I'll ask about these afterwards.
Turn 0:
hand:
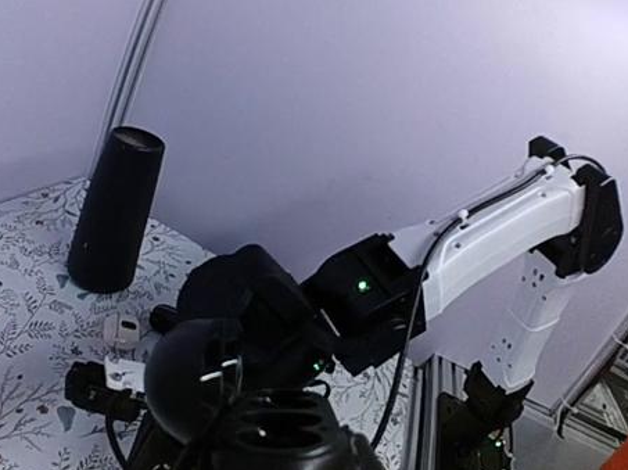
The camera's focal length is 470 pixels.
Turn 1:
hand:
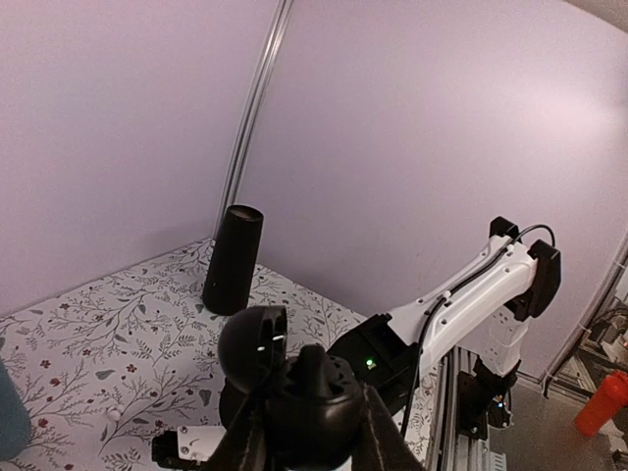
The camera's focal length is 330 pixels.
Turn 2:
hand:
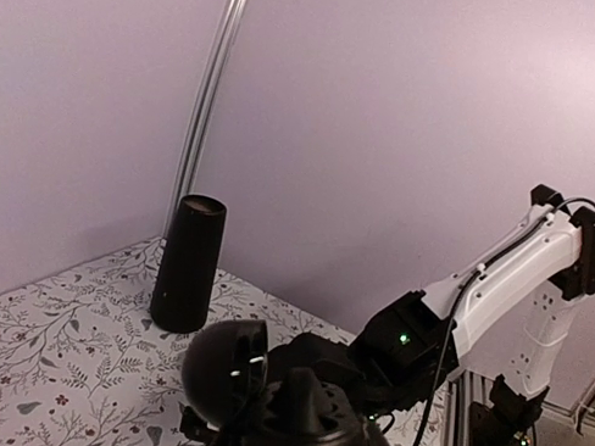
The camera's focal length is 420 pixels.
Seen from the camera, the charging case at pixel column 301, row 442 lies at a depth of 7.4 cm.
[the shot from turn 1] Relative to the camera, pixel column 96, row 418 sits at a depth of 33.5 cm.
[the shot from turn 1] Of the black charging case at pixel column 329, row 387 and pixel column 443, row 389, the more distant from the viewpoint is pixel column 443, row 389.
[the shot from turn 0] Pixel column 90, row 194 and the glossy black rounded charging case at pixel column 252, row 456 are 54.3 cm apart.
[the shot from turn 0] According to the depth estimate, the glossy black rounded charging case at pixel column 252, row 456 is 7.1 cm from the camera.
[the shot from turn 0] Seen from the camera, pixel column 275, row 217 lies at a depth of 82.3 cm.
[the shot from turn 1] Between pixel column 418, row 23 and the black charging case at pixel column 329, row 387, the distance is 82.4 cm.
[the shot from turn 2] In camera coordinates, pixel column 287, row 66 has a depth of 80.5 cm.
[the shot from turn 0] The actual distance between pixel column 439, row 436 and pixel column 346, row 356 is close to 39.5 cm.
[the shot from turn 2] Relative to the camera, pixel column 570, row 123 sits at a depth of 62.8 cm.
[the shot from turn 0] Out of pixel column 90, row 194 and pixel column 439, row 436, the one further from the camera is pixel column 439, row 436.
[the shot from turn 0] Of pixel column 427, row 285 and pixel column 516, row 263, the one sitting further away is pixel column 516, row 263.
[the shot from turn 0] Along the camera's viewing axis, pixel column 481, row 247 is 35.4 cm out.
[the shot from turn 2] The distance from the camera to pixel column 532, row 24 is 61.6 cm.
